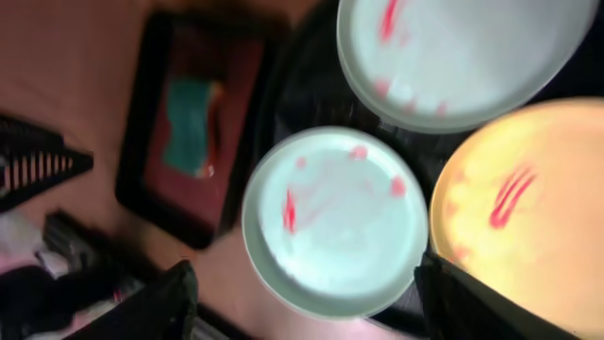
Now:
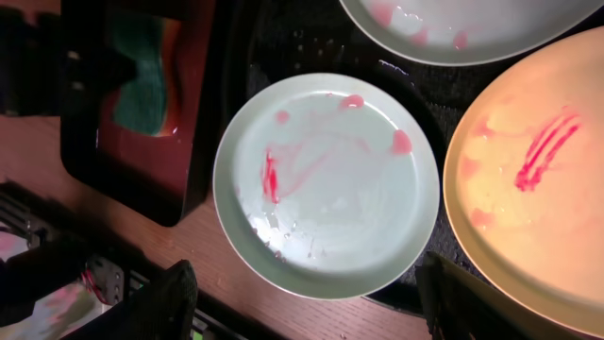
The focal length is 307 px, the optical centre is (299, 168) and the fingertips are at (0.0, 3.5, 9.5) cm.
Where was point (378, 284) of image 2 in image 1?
[377, 306]
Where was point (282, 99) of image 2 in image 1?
[302, 148]
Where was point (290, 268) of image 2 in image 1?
[302, 290]
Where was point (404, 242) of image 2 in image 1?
[399, 271]
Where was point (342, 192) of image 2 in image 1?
[348, 226]
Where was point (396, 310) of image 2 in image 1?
[394, 331]
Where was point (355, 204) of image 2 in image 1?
[359, 237]
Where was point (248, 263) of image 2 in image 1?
[268, 284]
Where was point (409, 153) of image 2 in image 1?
[403, 196]
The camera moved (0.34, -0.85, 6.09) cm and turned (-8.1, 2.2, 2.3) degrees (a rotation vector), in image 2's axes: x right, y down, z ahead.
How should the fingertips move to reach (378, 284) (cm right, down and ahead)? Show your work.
Same point in image 1: (377, 306)
Lens distortion: small
Without the rotation = (377, 306) rotated by (8.1, -2.2, -2.3) degrees = (365, 253)
Disparity in y = 253 - 284 = -31 px
Pixels from centre = 253 - 168 = 85 px
Depth = (focal length · move down - pixels from centre · move ahead) / disparity = (307 · (-0.85) - 85 · 6.09) / (-31) = (-260.95 - 517.65) / (-31) = -778.6 / (-31) = 25.1 cm
Right of the camera = (x - centre x) · depth / focal length = (378 - 299) · 25.1 / 307 = 6.5 cm
Down from the camera = (y - centre y) · depth / focal length = (284 - 168) · 25.1 / 307 = 9.5 cm
From the fingertips = (right, down, depth) - fingertips = (6.5, 9.5, 25.1) - (0.0, 3.5, 9.5) = (6.5, 6.0, 15.6) cm
If I closed now, would that point be between the fingertips? no
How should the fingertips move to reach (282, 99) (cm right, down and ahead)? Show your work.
Same point in image 1: (302, 148)
Lens distortion: small
Without the rotation = (302, 148) rotated by (8.1, -2.2, -2.3) degrees = (288, 104)
Disparity in x = 288 - 282 = 6 px, too small to triangulate
Depth ≈ 26.1 cm
Right of the camera = (x - centre x) · depth / focal length = (282 - 299) · 26.1 / 307 = -1.4 cm
Down from the camera = (y - centre y) · depth / focal length = (99 - 168) · 26.1 / 307 = -5.9 cm
From the fingertips = (right, down, depth) - fingertips = (-1.4, -5.9, 26.1) - (0.0, 3.5, 9.5) = (-1.4, -9.4, 16.6) cm
If I closed now, would that point be between the fingertips? no
